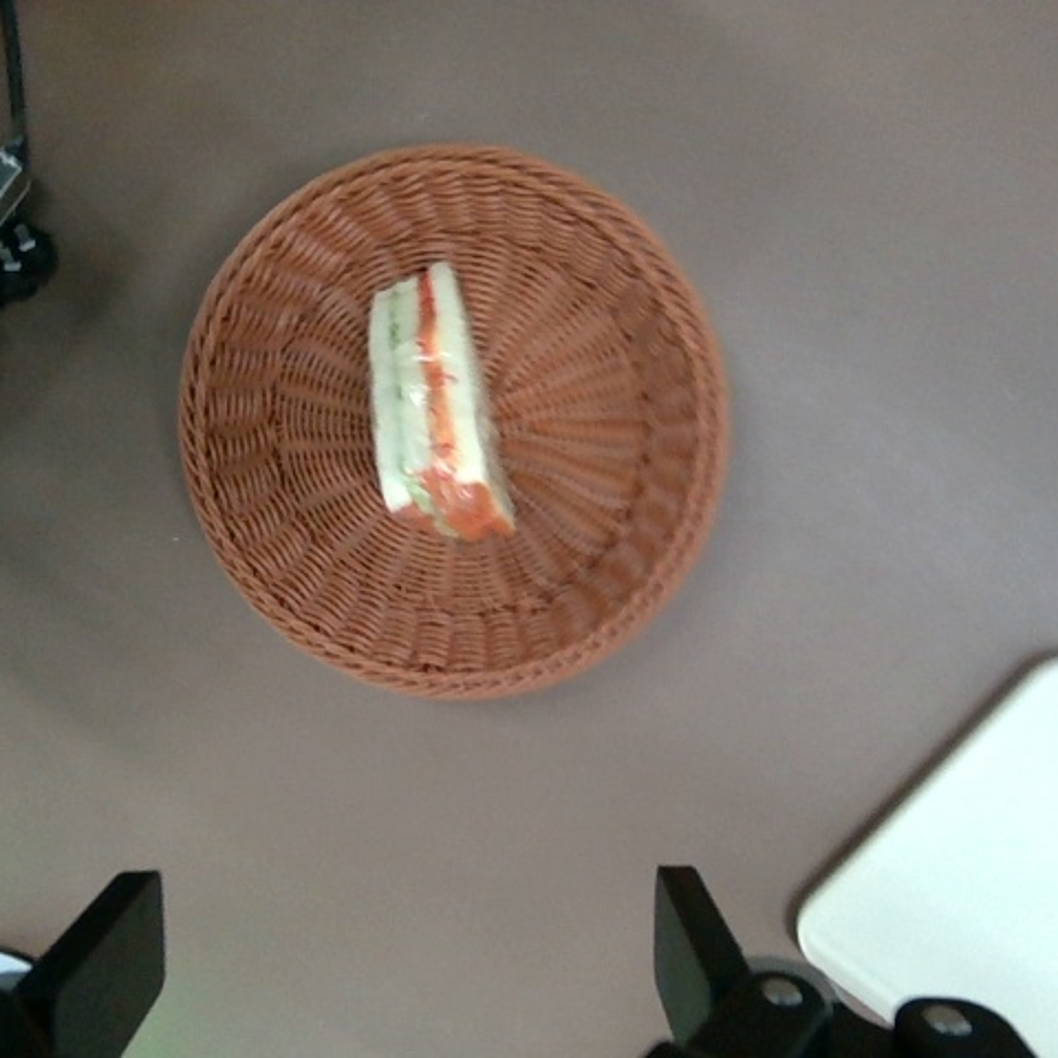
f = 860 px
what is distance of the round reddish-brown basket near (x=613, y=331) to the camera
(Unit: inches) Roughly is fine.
19 inches.

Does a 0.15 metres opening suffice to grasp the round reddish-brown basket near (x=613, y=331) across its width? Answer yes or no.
No.

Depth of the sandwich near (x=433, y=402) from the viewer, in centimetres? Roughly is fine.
40 centimetres.

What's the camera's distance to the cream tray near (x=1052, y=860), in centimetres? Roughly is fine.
55 centimetres.

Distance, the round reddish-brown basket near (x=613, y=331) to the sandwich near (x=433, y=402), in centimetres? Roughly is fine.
13 centimetres.

